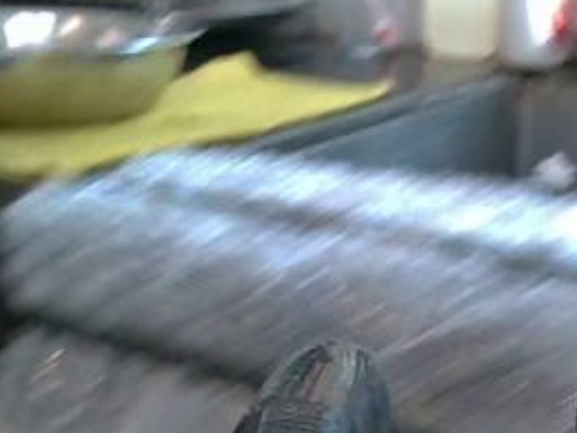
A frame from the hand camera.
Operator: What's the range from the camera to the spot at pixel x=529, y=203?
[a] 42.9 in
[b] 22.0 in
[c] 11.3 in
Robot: [c] 11.3 in
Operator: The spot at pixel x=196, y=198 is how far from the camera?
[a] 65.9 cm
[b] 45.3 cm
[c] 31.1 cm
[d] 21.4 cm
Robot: [c] 31.1 cm
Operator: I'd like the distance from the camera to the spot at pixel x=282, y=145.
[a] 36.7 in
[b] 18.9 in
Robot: [b] 18.9 in
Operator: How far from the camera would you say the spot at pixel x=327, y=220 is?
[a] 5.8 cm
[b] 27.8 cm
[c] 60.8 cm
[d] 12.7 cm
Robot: [b] 27.8 cm
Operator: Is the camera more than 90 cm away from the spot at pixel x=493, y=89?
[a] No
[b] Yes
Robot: [a] No
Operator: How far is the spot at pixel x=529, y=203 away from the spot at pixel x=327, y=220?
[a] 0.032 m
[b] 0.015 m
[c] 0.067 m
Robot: [c] 0.067 m
